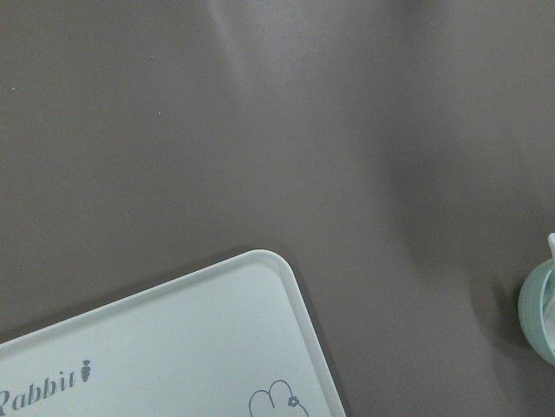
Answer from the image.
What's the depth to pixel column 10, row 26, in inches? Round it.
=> 14 inches
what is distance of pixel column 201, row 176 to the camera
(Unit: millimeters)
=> 388 millimeters
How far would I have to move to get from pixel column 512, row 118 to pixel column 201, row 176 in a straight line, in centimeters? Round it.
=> 40 centimeters
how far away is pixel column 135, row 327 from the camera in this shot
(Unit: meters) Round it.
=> 0.35 meters
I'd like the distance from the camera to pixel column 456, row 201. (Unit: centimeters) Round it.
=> 47 centimeters
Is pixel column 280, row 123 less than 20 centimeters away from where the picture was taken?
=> no
